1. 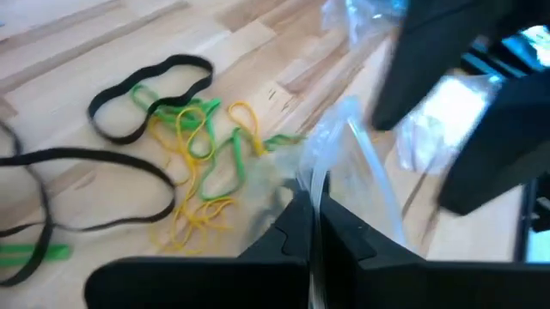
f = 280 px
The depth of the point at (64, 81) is 0.277m.
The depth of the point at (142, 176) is 0.254m.
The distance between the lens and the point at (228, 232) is 0.252m.
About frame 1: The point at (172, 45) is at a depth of 0.338m.
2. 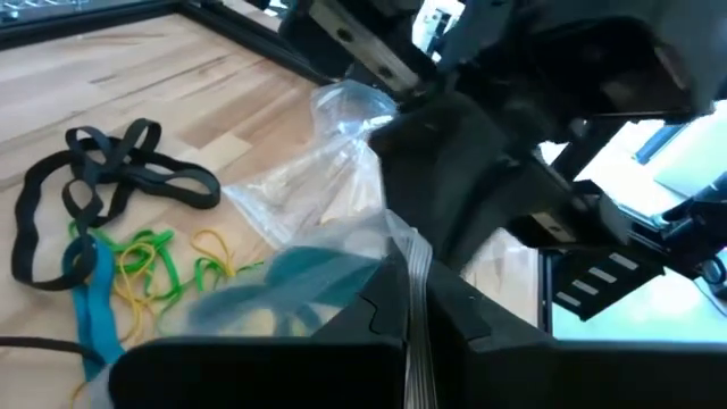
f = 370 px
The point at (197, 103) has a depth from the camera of 0.515m.
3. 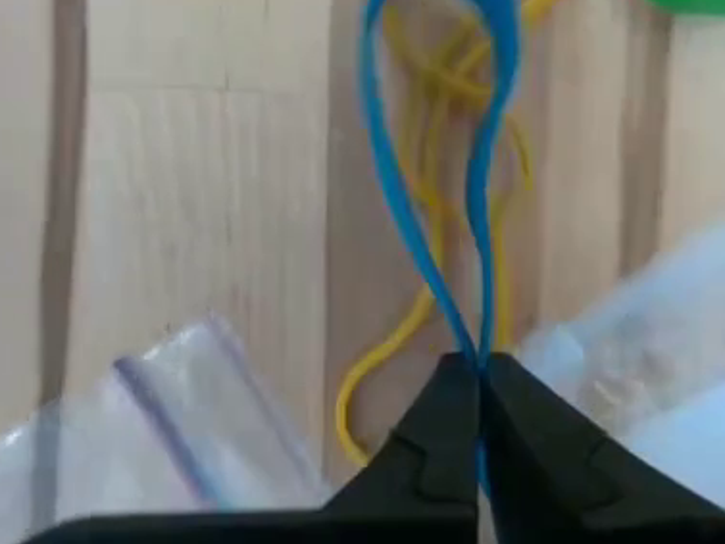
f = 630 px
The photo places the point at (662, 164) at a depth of 0.125m.
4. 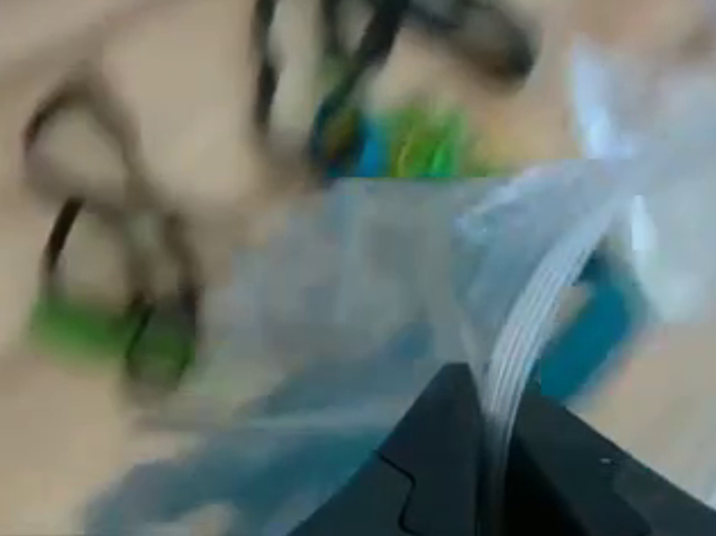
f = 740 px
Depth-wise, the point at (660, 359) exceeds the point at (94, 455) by 0.087m.
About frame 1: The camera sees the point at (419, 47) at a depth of 0.082m.
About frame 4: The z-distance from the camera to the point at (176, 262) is 0.335m.
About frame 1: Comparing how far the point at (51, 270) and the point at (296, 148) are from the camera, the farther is the point at (296, 148).
